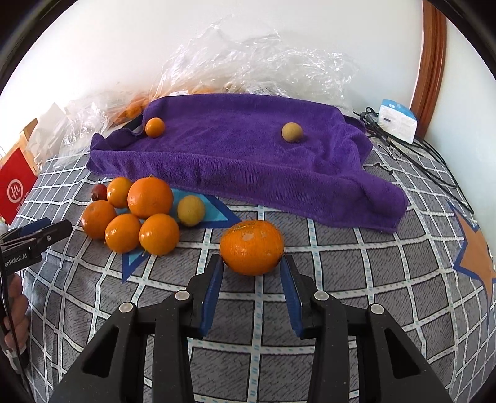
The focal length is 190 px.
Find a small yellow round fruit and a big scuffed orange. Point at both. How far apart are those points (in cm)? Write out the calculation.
Small yellow round fruit: at (190, 207), depth ≈ 14.7 cm
Big scuffed orange: at (252, 246), depth ≈ 10.5 cm
Gap in the image plane ≈ 5.4 cm
Depth gap = 14.7 - 10.5 = 4.2 cm
Distance = √(gap in the image plane² + depth gap²) = √(5.4² + 4.2²) = 6.8 cm
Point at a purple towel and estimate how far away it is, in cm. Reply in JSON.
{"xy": [223, 144], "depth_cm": 22.9}
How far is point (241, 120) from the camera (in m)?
0.281
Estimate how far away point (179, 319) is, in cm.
6.1
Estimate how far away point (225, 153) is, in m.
0.217
